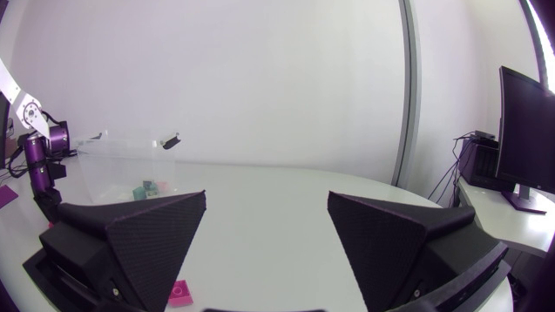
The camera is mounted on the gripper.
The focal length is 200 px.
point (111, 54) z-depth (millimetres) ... 603
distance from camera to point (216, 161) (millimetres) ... 798
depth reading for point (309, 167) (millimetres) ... 847
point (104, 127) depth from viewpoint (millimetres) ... 694
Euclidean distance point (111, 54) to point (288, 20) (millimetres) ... 857
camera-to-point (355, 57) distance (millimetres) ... 741
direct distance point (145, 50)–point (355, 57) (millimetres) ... 927
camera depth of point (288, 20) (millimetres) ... 674
